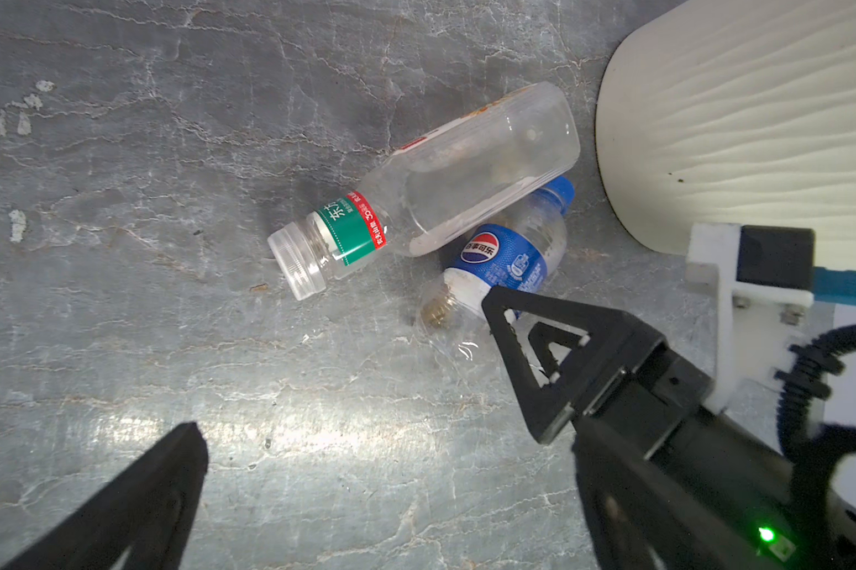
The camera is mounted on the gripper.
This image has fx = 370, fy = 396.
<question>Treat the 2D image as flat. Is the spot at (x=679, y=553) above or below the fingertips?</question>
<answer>Below.</answer>
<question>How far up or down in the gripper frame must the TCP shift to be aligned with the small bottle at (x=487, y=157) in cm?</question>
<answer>Up by 2.5 centimetres.</answer>
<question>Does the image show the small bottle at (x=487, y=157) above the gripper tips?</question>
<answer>Yes.</answer>
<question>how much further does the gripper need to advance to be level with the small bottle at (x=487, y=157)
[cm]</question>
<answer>About 16.0 centimetres.</answer>
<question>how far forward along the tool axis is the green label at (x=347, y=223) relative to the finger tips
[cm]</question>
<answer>About 12.7 centimetres.</answer>
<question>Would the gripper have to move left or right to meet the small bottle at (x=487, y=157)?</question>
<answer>Right.</answer>
